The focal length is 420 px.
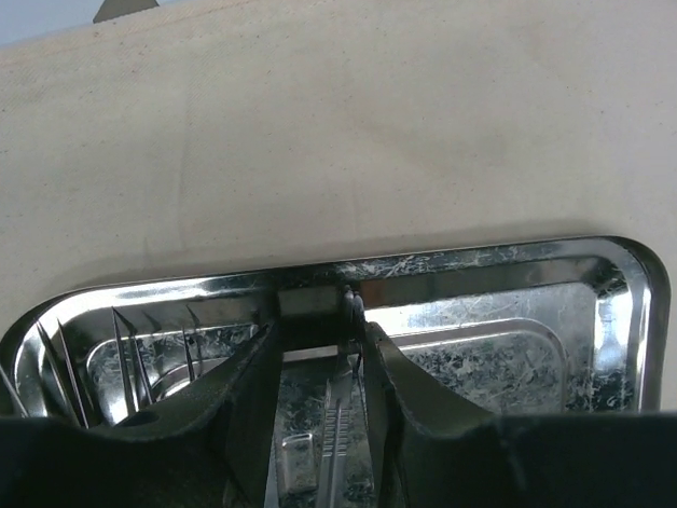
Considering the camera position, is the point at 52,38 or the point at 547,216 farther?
the point at 547,216

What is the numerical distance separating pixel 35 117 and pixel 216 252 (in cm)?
6.7

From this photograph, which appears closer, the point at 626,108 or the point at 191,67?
the point at 191,67

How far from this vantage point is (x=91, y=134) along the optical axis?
132 mm

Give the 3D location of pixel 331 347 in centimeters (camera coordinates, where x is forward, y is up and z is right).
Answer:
(15.7, -3.5, -0.3)

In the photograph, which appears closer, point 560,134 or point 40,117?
point 40,117

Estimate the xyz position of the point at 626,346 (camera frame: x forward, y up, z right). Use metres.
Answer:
(0.176, -0.040, 0.124)

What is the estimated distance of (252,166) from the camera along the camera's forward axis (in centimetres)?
14.1

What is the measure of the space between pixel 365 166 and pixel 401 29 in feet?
0.15

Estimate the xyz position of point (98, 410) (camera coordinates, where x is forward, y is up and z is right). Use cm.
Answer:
(14.7, -5.5, -8.4)

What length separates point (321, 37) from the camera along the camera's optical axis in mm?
138

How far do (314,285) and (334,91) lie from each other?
0.07 metres

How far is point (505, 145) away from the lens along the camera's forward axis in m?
0.15

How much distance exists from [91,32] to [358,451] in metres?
0.17

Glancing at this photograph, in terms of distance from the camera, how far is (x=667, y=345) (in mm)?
182

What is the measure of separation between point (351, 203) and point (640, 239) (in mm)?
122

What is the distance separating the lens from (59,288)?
0.14 m

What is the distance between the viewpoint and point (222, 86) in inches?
5.33

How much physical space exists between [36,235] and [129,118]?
0.158 feet

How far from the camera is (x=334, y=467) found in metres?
0.17

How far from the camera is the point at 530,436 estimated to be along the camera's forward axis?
3.2cm
